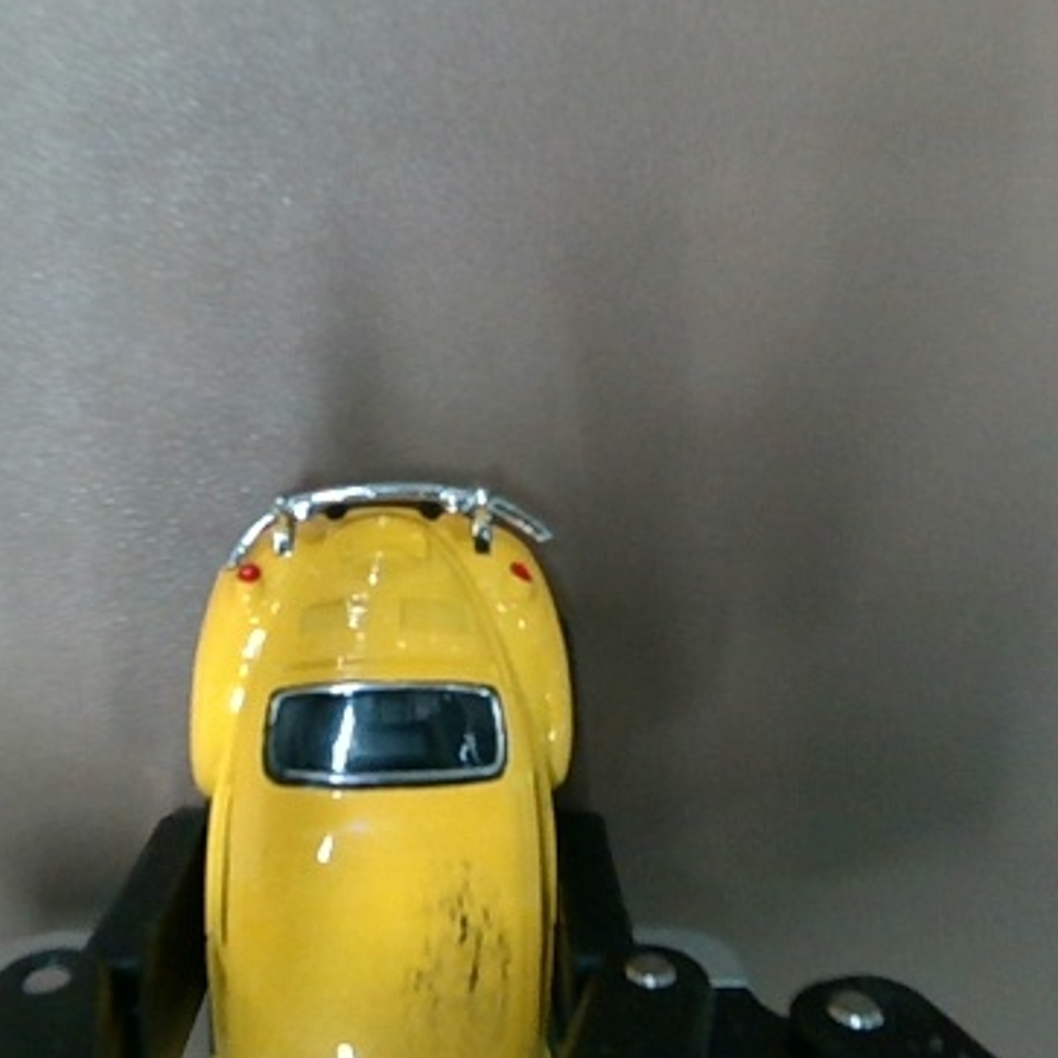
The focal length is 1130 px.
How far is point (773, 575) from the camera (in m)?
0.153
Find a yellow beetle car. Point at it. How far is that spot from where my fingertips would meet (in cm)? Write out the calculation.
Where the fingertips would meet: pixel (378, 873), depth ≈ 16.4 cm
Yellow beetle car: pixel (377, 747), depth ≈ 12.0 cm
Forward = object depth − fingertip depth = 12.0 − 16.4 = -4.4 cm
Right of the fingertips ≈ 0.3 cm
Down from the fingertips ≈ -3.0 cm
Distance = √(forward² + right² + down²) = √((-4.4)² + 0.3² + (-3.0)²) = 5.3 cm
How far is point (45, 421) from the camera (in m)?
0.146
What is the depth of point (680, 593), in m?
0.153
